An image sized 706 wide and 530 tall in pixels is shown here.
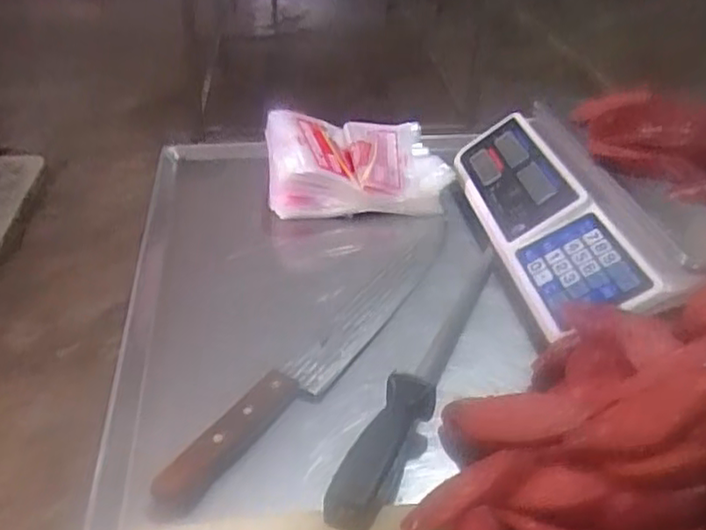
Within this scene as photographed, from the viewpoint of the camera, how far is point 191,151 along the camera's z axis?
84.4cm

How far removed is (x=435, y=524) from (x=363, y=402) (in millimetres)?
139

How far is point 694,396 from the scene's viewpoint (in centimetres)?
39.4

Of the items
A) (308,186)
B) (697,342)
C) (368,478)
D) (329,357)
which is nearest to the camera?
(368,478)

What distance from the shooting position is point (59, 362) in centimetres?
175.9

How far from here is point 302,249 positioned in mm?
696

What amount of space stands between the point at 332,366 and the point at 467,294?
180mm

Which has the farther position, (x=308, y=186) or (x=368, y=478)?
(x=308, y=186)

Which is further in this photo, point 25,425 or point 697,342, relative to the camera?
point 25,425

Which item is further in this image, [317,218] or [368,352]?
[317,218]

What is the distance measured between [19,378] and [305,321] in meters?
1.396

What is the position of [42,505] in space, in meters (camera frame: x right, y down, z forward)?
(-0.669, 0.519, 1.452)

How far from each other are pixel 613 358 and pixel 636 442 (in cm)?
9.1

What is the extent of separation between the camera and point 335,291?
0.629m

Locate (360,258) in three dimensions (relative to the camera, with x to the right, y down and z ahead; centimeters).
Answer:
(0.8, -0.6, 70.3)

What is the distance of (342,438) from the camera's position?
1.626 feet

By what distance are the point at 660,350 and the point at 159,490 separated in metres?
0.343

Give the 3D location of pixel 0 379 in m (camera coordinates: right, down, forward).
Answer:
(-0.920, 0.300, 1.759)

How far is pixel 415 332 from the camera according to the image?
0.594 meters

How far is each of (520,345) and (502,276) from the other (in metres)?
0.097

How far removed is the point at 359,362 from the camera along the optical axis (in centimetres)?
55.3

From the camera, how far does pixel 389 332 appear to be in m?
0.591

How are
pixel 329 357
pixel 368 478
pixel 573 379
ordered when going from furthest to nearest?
pixel 329 357 → pixel 573 379 → pixel 368 478
